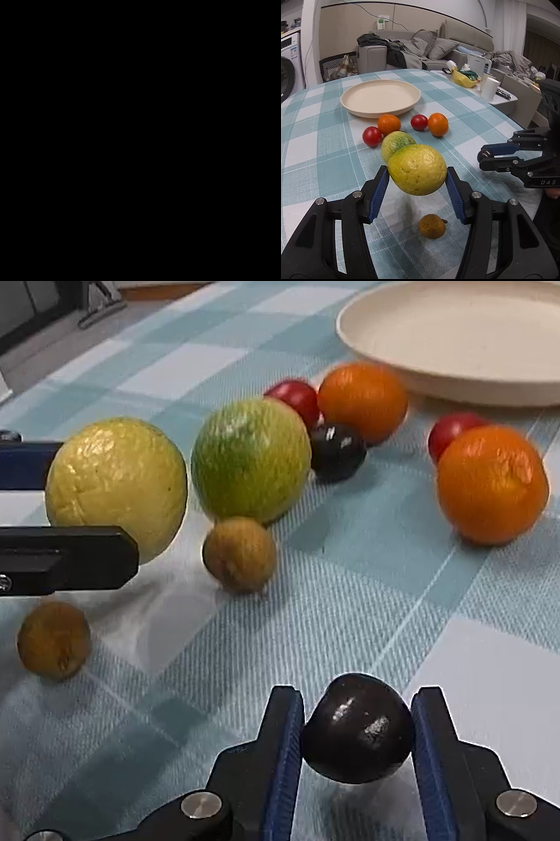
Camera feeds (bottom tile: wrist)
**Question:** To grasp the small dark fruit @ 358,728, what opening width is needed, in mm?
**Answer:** About 23 mm

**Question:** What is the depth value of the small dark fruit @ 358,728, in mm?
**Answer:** About 107 mm

